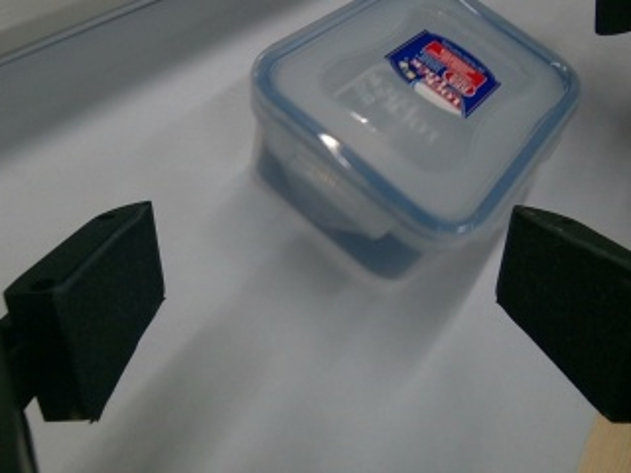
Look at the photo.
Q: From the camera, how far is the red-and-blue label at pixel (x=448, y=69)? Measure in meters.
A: 0.157
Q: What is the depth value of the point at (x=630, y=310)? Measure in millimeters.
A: 72
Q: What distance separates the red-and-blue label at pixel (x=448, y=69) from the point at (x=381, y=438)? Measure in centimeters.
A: 13.0
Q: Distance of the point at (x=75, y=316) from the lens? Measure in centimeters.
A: 6.7
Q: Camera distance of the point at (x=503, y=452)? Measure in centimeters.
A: 14.7
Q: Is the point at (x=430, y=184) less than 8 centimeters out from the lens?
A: no
